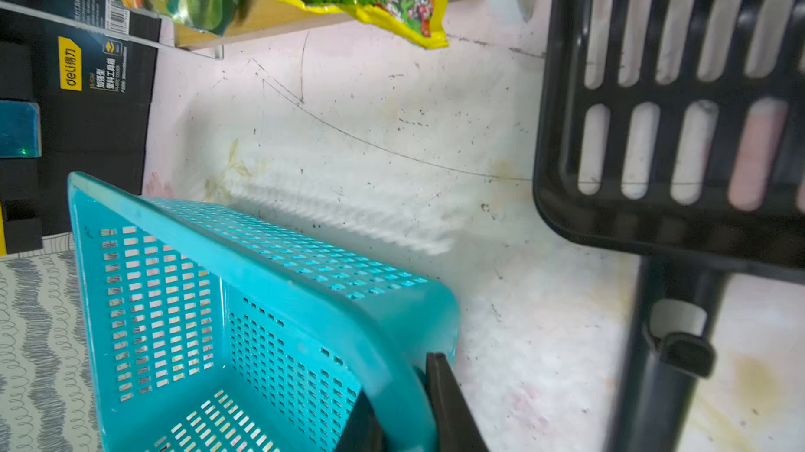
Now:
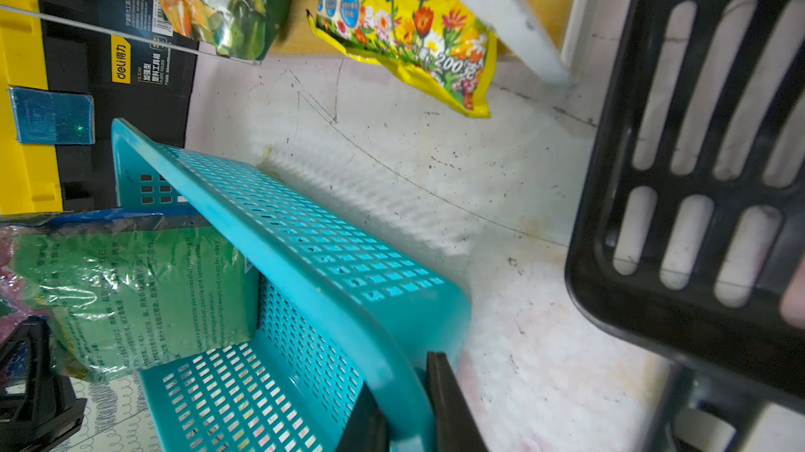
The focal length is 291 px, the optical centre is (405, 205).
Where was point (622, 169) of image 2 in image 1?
[575, 88]
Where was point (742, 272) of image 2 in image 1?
[692, 171]
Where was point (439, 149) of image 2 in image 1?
[406, 109]
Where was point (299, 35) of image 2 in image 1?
[259, 9]
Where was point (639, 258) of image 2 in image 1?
[601, 177]
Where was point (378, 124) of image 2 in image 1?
[345, 97]
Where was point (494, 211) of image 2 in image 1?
[464, 160]
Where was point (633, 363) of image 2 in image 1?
[607, 283]
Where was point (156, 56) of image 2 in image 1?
[110, 61]
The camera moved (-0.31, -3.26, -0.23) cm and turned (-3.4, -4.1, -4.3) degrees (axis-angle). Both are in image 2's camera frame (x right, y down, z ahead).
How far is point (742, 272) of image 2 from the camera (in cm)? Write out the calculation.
Same point in image 1: (692, 171)
Lens distortion: small
Corrected for the turn = (692, 171) rotated by (3.4, 4.1, 4.3) degrees = (741, 174)
Shift in y = 174 − 272 = -98 px
Pixels from centre = 174 − 205 = -31 px
Depth = (focal length × move down − pixels from centre × move ahead) / shift = (291 × (-3.26) − (-31) × (-0.23)) / (-98) = (-948.66 − 7.13) / (-98) = -955.79 / (-98) = 9.8 cm
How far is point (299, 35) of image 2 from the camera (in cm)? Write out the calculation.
Same point in image 1: (259, 9)
Lens distortion: small, but non-square pixels can throw off triangulation
Depth ≈ 18.8 cm
